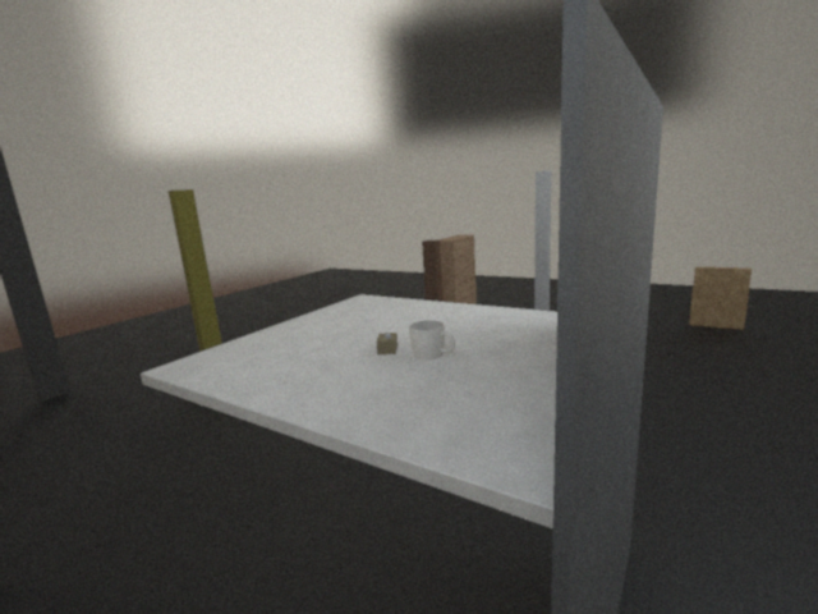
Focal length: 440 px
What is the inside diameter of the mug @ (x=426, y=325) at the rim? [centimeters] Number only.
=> 8.1
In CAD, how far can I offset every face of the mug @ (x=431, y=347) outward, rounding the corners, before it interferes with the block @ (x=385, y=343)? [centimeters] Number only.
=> 3.9
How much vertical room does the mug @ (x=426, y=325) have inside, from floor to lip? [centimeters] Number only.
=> 6.9
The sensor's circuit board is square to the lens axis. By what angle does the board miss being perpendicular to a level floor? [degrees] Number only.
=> 15
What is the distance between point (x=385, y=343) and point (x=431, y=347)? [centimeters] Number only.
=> 12.3
